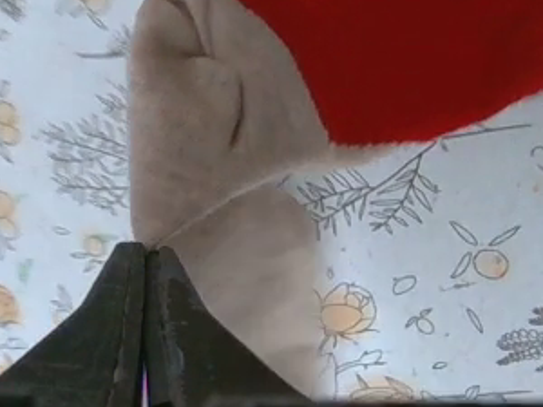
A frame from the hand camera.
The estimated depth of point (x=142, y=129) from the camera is 17.7 cm.
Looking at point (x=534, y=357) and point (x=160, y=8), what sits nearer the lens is point (x=160, y=8).
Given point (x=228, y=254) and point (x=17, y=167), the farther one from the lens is point (x=17, y=167).
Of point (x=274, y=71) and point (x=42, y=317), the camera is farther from point (x=42, y=317).
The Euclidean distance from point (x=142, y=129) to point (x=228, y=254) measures 5.4 cm.
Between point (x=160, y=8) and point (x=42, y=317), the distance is 15.3 cm.
